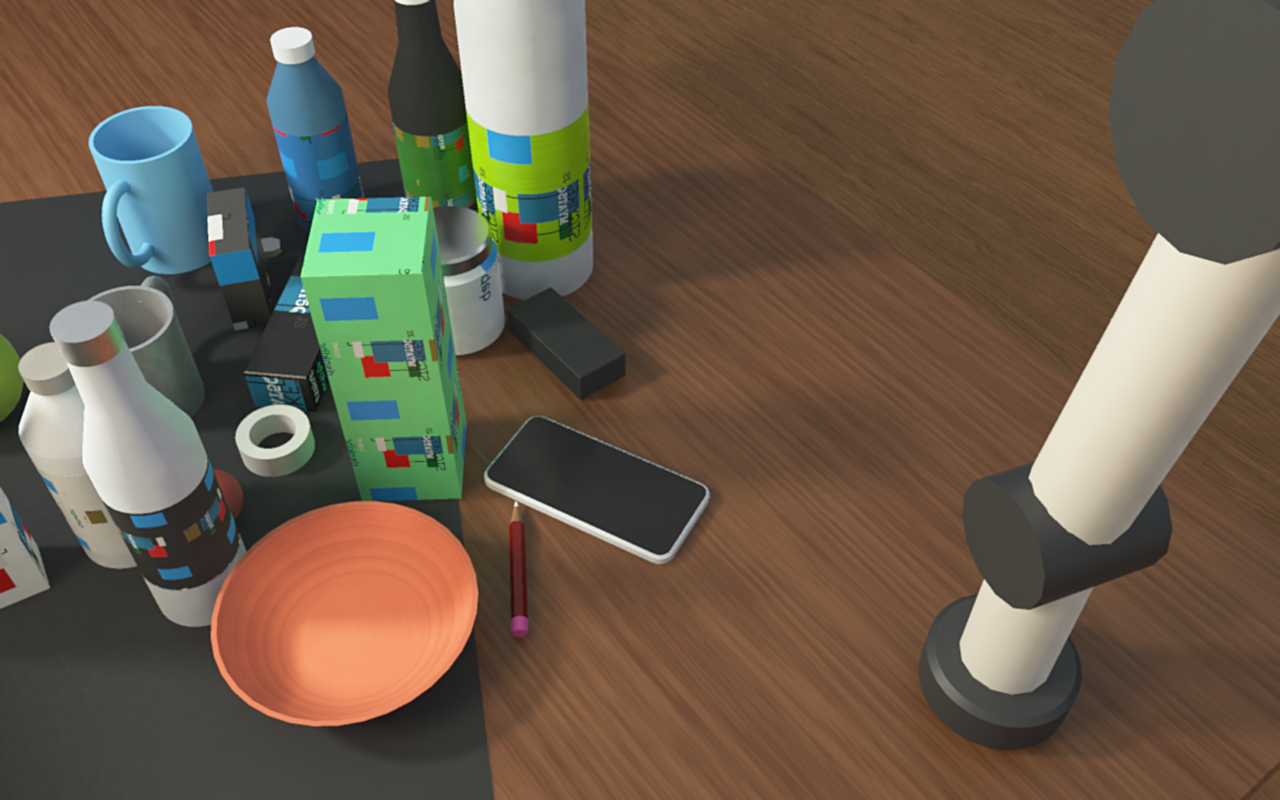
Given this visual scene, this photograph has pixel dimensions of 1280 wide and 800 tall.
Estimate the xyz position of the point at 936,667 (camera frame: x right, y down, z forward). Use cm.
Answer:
(17.0, 15.3, 67.3)

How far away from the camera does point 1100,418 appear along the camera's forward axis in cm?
49.4

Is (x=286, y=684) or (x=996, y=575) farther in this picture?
(x=286, y=684)

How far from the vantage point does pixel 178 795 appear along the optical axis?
654 millimetres

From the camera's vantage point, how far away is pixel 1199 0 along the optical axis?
27.1 cm

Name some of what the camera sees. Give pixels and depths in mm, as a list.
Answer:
- mug [153, 189]: 892 mm

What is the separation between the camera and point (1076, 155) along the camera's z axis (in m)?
2.400

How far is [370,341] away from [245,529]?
0.184 m

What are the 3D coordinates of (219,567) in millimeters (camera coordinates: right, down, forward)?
(-251, 100, 702)

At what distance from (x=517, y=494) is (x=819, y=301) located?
30.2 centimetres

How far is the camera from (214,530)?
2.245 ft

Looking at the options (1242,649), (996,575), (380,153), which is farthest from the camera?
(380,153)

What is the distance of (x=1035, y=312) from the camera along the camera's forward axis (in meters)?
2.080

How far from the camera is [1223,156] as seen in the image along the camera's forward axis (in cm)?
27.7

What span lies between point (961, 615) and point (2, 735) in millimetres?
562

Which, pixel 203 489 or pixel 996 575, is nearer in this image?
pixel 996 575

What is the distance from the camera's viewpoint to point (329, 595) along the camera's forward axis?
0.738 meters

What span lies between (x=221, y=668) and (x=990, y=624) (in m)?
0.428
